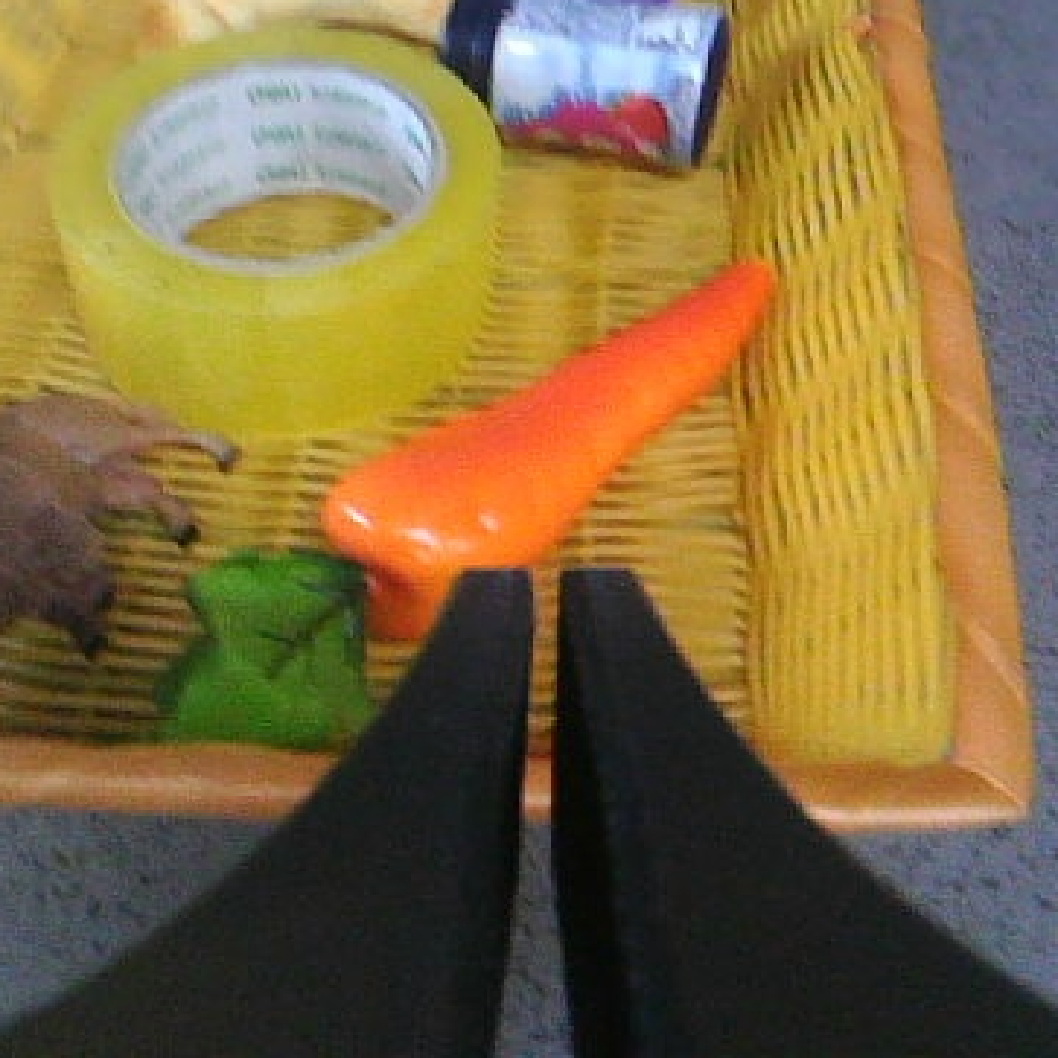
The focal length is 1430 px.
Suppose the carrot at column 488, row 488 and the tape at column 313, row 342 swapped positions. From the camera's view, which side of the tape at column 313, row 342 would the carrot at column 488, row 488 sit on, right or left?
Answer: left
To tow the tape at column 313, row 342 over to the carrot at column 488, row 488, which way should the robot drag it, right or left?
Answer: right
